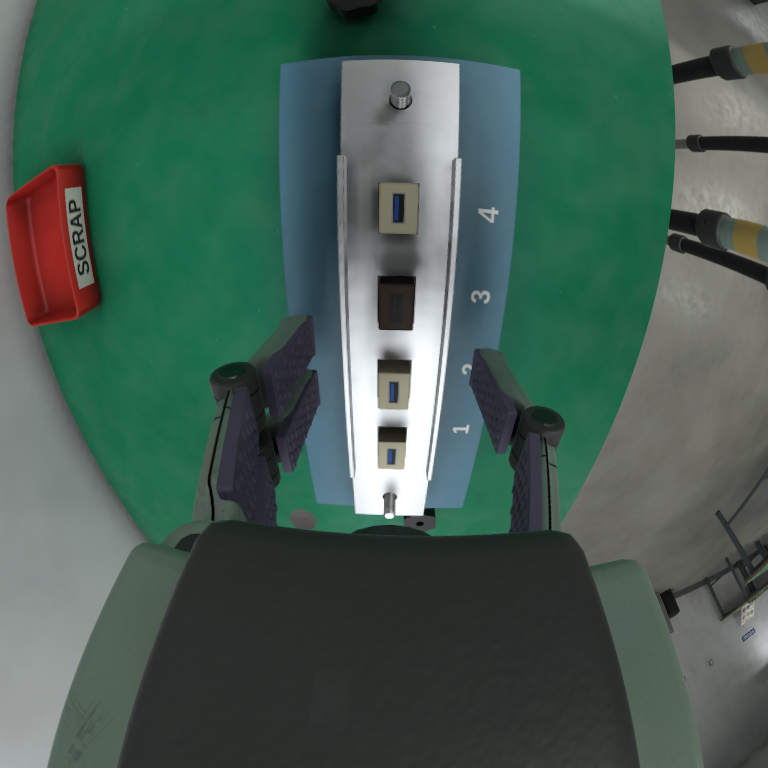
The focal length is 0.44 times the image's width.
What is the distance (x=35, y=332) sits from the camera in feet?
0.803

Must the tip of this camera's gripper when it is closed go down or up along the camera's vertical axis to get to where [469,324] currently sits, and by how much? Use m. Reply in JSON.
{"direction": "up", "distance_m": 0.032}

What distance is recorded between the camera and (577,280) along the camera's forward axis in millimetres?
211

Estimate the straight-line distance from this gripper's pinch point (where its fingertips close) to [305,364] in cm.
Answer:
3.6

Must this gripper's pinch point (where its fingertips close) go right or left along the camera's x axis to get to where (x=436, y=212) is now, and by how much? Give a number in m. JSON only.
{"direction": "right", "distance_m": 0.020}

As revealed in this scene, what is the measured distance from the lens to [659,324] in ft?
3.295

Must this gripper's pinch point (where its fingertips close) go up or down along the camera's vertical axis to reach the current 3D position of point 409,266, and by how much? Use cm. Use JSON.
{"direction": "up", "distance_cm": 5.3}

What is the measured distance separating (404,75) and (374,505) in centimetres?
26.0

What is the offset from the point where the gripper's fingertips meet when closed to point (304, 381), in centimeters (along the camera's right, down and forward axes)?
(-3.7, 0.0, 0.6)

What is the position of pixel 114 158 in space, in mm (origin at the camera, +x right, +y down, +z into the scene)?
(-219, -183, 163)

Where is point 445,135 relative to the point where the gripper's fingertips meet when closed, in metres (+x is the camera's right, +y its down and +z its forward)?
(0.023, -0.107, -0.017)

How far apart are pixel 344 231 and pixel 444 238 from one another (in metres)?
0.045

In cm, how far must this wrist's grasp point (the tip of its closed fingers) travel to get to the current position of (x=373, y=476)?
10.6

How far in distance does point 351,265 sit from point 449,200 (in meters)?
0.054

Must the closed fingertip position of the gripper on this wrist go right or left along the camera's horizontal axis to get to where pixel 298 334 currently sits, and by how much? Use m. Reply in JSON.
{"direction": "left", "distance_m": 0.035}

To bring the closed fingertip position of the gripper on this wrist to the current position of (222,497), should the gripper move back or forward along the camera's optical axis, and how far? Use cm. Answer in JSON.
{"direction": "back", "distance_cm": 7.6}

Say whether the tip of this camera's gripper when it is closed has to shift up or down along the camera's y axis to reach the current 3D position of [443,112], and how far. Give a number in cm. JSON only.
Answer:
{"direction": "up", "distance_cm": 11.7}

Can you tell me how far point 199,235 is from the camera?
0.668 feet

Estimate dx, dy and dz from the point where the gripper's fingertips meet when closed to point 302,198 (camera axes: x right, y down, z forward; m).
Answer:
(-0.044, -0.091, 0.013)

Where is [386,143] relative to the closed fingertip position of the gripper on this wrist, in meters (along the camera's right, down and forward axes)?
(-0.003, -0.103, -0.014)
